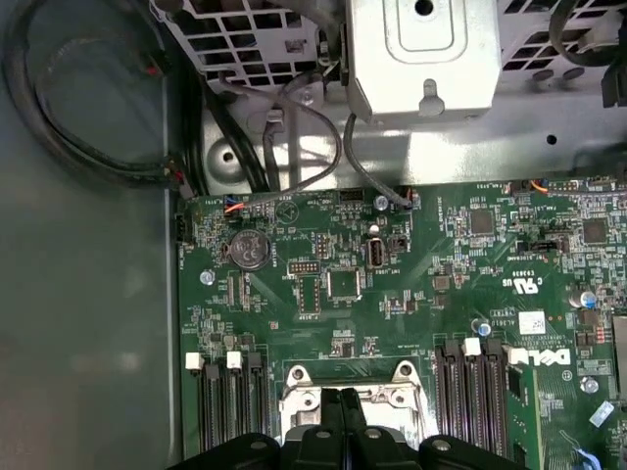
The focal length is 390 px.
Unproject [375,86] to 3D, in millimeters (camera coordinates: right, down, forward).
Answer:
(21, -50, 126)

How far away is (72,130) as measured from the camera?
0.13m

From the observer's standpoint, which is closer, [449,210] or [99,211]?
[99,211]

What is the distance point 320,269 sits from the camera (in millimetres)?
204

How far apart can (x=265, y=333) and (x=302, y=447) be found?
0.10 m

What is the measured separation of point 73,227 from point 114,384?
0.207 ft

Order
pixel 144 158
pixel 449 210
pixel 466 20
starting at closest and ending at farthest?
pixel 466 20
pixel 144 158
pixel 449 210

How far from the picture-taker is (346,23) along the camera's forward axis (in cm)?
13.6

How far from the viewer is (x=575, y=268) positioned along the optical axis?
0.651 ft

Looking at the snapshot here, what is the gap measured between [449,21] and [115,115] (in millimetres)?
131

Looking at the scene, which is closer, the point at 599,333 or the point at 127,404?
the point at 127,404

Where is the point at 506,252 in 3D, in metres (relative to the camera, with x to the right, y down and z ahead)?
(0.100, 0.006, 0.201)

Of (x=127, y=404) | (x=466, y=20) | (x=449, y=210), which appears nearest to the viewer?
(x=466, y=20)

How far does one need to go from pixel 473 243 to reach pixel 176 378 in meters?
0.17

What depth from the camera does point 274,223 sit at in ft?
0.68

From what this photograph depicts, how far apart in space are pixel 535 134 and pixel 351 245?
0.402ft

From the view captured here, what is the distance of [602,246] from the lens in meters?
0.20

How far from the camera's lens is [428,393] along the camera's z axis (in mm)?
197

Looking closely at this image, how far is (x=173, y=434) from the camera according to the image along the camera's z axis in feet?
0.64

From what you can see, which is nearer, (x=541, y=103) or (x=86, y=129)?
(x=86, y=129)

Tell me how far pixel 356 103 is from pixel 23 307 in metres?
0.12

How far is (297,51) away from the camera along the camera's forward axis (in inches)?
7.18

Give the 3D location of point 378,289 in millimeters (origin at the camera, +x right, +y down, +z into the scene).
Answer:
(34, 25, 202)
